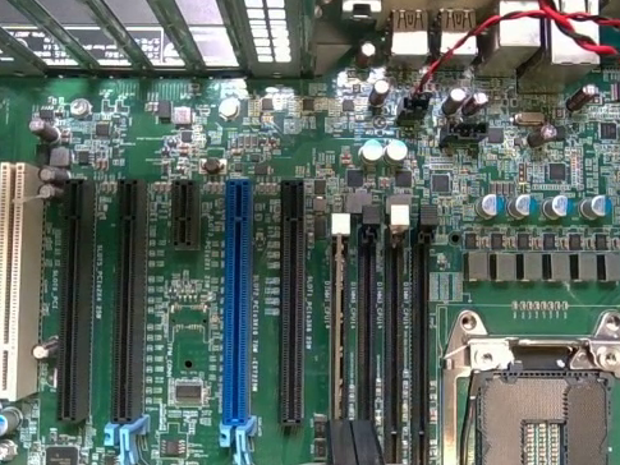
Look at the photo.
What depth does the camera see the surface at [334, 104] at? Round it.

It's 20 cm away.

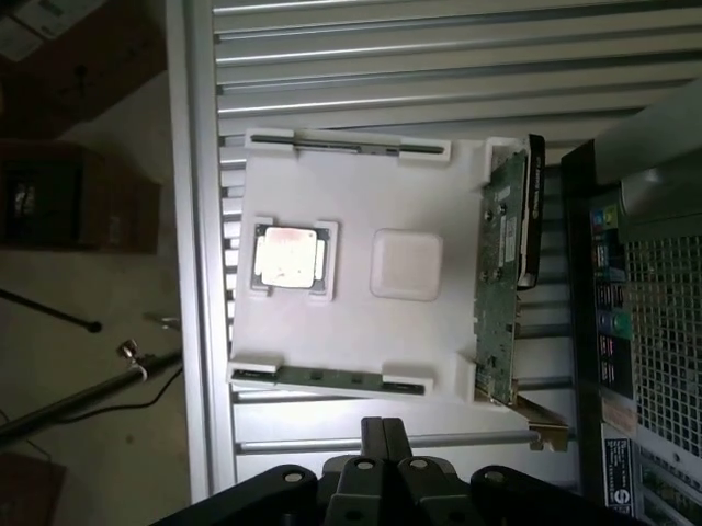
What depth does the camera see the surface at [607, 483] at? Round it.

It's 30 cm away.

